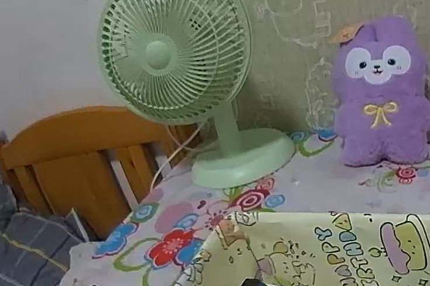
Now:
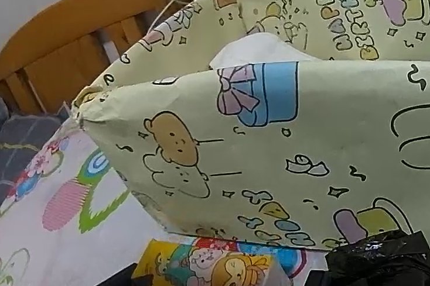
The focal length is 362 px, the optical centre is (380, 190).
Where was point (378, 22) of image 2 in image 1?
[383, 270]
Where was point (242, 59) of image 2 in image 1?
out of view
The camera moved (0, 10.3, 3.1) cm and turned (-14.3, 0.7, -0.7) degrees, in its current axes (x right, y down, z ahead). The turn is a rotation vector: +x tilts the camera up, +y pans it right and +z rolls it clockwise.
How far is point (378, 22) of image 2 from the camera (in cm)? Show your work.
In image 1: (383, 270)
Lens distortion: too large to triangulate
Estimated depth ~ 21.8 cm
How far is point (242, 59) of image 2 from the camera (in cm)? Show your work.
In image 1: out of view, so can't triangulate
Estimated depth ~ 18.4 cm
